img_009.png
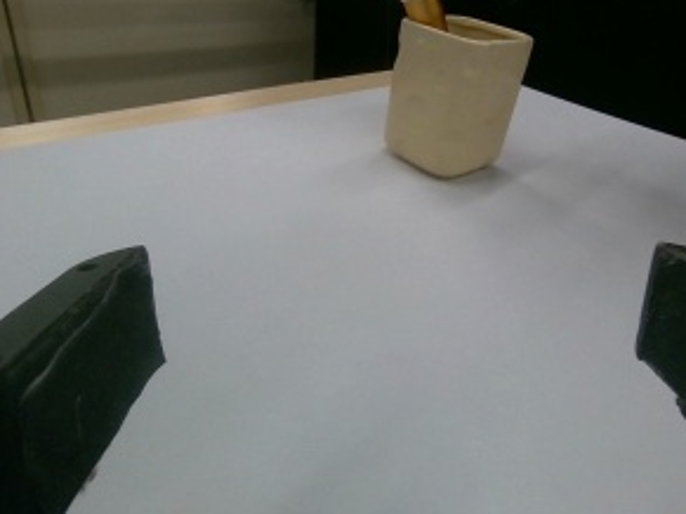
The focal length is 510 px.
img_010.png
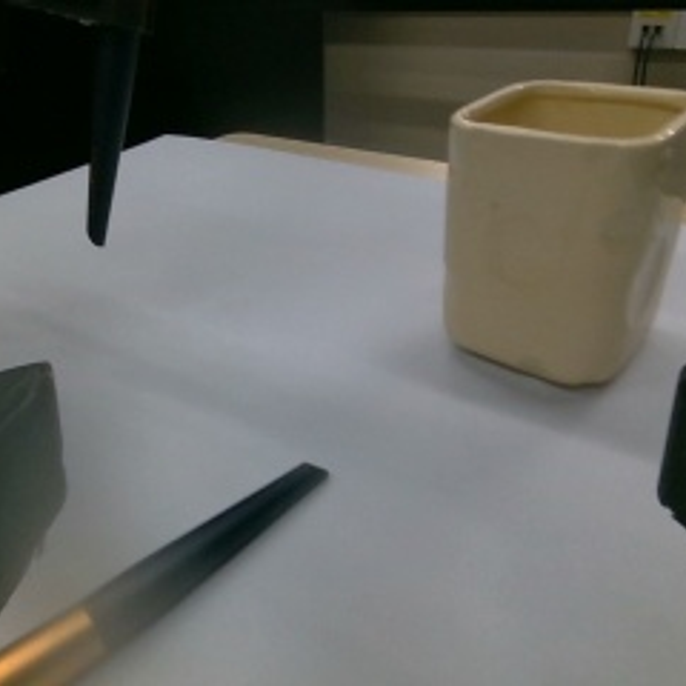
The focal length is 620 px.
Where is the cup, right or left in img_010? right
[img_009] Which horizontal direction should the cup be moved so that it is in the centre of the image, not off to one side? left
